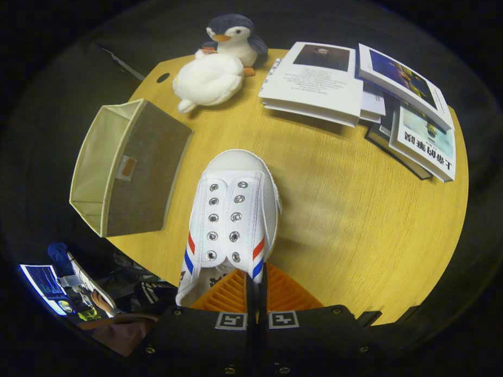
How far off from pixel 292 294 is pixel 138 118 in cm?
30.8

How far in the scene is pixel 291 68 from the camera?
0.830ft

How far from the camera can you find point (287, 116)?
0.338 m

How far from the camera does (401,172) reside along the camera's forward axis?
0.266 meters

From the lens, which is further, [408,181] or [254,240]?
[408,181]

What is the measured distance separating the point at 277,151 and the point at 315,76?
180mm

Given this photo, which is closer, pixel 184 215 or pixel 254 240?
pixel 254 240

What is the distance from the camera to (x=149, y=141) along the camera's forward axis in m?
0.258

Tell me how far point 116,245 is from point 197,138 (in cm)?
42.2

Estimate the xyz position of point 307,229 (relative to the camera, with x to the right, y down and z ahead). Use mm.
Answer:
(99, 82, 294)

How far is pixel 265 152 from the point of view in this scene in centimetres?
33.6

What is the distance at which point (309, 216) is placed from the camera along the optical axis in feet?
0.976

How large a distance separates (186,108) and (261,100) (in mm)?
166

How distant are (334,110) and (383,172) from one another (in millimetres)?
177

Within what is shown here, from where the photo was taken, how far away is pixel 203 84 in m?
0.281

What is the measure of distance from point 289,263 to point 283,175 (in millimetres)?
186

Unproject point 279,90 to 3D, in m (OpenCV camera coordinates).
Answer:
(0.045, -0.183, 0.248)

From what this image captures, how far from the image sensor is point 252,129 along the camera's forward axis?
35.0 centimetres

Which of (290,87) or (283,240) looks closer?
(290,87)

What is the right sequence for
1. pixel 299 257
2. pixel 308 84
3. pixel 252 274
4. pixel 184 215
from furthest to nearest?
pixel 184 215, pixel 299 257, pixel 308 84, pixel 252 274

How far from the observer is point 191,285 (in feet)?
0.374

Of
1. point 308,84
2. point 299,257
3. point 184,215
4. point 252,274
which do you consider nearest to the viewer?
point 252,274

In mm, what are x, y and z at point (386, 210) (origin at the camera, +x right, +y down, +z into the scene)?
(254, 45, 265)
